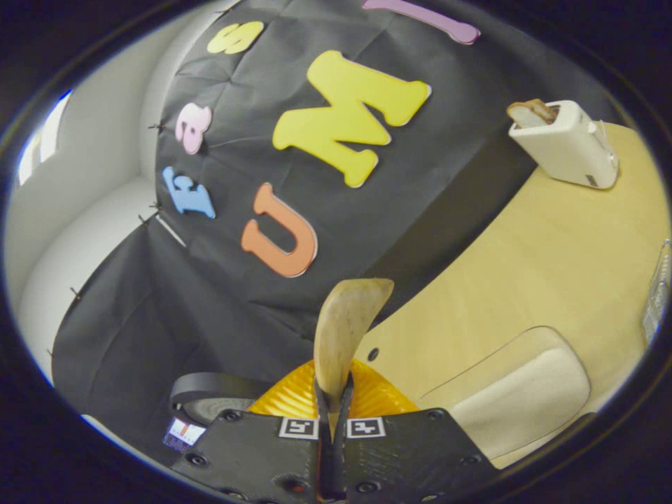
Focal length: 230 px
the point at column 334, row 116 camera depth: 466 millimetres
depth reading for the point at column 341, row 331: 95 millimetres
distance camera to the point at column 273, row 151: 577 millimetres
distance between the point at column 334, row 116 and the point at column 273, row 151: 209 millimetres
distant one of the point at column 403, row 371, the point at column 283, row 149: the point at column 283, row 149
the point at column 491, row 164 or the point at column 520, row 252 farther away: the point at column 491, row 164
